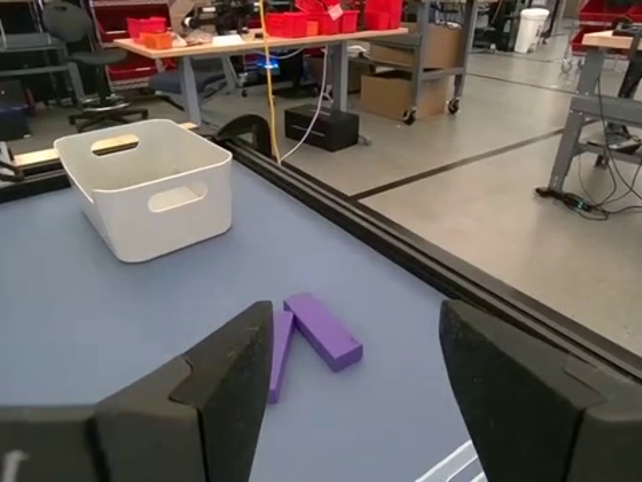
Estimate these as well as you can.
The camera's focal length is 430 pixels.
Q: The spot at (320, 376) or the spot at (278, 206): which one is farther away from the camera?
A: The spot at (278, 206)
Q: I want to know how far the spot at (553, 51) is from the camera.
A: 546.3 centimetres
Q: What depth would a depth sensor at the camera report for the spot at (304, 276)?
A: 39.8 centimetres
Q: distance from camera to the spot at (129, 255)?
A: 40.5 centimetres
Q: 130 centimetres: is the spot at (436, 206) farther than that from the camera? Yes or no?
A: Yes
